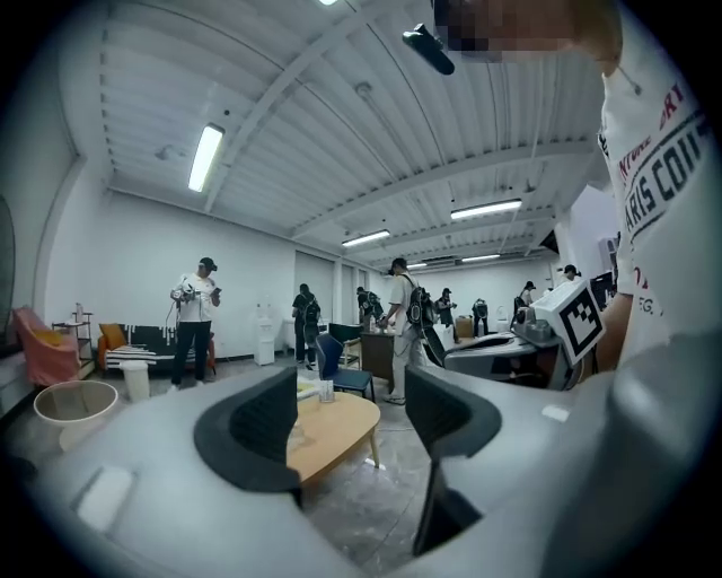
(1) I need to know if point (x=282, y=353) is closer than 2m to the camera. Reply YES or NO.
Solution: NO
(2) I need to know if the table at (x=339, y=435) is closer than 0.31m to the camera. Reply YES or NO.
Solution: NO
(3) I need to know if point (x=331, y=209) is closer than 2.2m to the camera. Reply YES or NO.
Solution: NO
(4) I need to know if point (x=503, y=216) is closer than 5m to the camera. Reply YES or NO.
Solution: YES
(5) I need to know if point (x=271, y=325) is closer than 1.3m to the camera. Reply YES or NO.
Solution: NO
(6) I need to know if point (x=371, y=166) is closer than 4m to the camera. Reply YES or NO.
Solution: YES
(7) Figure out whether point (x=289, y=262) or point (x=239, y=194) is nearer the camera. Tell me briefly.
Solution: Looking at point (x=239, y=194) and point (x=289, y=262), what sits nearer the lens is point (x=239, y=194).
